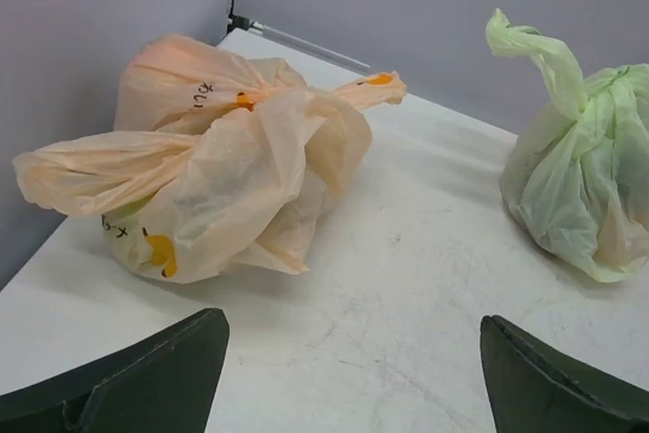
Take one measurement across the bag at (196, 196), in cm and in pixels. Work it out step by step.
Actual size ≈ 18.1 cm
Edge pixels: (182, 282), (222, 51)
Apparent size = √((222 − 182)² + (282 − 51)²) = 234 px
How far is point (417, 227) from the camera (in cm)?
51.8
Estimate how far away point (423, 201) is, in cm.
54.7
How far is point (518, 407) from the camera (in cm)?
11.1
